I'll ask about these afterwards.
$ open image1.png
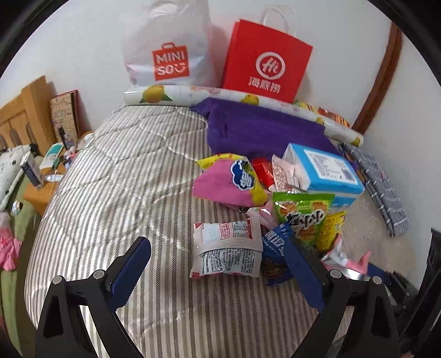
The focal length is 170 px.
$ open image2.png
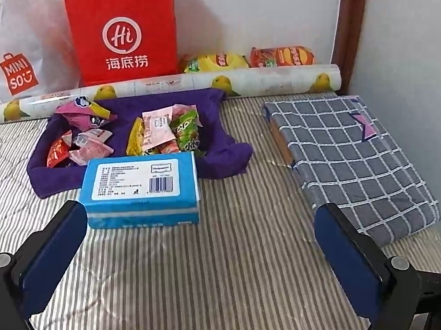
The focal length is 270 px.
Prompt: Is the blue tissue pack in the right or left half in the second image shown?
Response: left

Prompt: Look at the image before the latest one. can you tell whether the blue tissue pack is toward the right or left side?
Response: right

